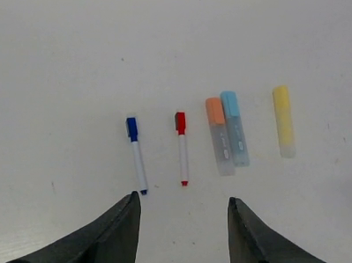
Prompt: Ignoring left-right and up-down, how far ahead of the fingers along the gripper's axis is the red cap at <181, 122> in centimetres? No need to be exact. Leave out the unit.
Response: 27

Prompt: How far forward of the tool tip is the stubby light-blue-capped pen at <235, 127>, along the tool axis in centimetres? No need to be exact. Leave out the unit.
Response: 28

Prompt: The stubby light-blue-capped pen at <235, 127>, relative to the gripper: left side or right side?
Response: right

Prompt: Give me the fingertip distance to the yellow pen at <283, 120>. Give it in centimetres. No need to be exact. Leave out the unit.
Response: 43

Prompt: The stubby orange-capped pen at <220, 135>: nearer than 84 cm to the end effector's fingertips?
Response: Yes.

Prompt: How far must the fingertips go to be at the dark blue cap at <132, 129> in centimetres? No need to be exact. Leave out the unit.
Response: 33

